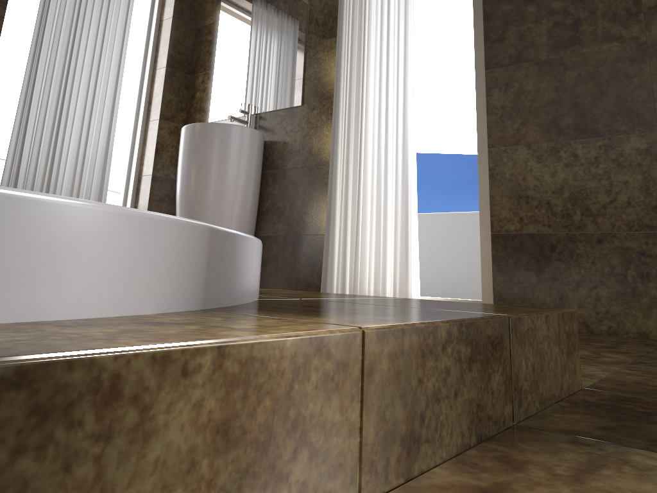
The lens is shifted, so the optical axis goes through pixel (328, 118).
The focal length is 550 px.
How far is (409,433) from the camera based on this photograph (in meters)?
0.47

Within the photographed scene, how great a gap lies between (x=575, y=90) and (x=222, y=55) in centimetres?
221

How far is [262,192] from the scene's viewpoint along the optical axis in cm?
312

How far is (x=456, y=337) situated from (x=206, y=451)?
332mm

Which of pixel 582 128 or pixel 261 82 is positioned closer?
pixel 582 128

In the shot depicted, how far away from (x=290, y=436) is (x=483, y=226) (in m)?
2.19

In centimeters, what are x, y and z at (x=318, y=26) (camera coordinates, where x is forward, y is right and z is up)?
(317, -6, 53)

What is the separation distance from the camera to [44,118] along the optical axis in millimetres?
2886

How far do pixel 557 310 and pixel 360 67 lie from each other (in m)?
2.07

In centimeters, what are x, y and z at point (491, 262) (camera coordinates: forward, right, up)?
(236, 69, -61)

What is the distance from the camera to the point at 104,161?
3.12 meters

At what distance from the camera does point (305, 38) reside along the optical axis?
319cm

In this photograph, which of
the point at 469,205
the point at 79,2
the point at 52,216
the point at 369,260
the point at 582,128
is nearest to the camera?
the point at 52,216

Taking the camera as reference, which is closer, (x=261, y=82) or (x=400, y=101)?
(x=400, y=101)

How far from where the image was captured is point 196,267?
0.55m

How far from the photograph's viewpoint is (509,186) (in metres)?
2.28

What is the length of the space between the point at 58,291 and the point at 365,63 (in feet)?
8.30

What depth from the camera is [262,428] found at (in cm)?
34

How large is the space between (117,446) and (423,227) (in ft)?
17.1

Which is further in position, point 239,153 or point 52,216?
point 239,153

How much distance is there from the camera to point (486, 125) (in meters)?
2.52

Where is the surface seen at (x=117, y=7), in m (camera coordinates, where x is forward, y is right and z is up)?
(3.34, -1.27, 0.67)

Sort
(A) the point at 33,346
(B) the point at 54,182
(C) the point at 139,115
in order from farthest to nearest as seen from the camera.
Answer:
1. (C) the point at 139,115
2. (B) the point at 54,182
3. (A) the point at 33,346
